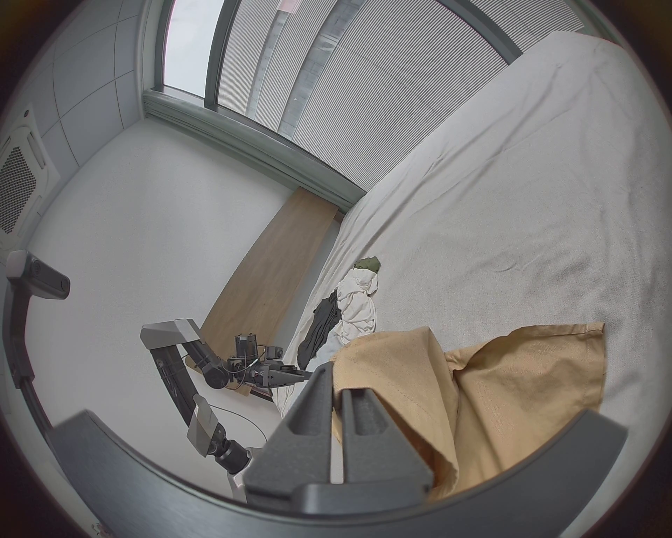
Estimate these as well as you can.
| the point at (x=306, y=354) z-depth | 24.7 in. |
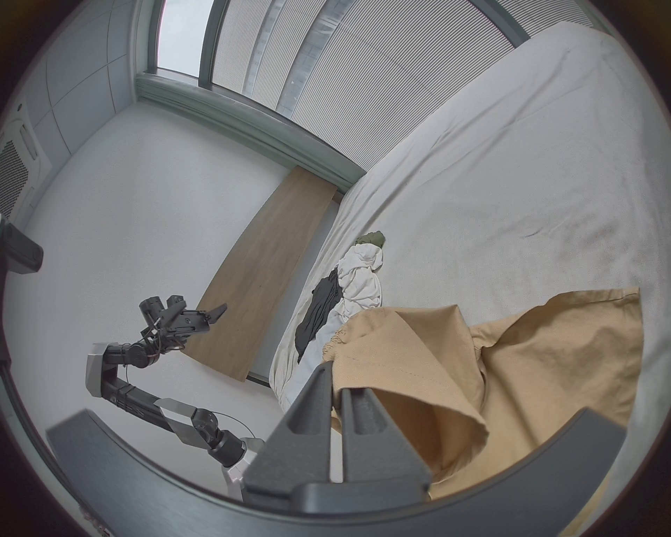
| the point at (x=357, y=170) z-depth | 49.1 in. |
